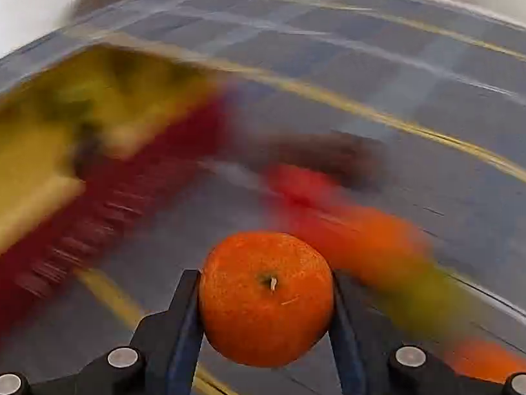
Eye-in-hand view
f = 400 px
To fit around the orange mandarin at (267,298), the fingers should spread 3 centimeters.
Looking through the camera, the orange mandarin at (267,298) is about 9 centimeters away.
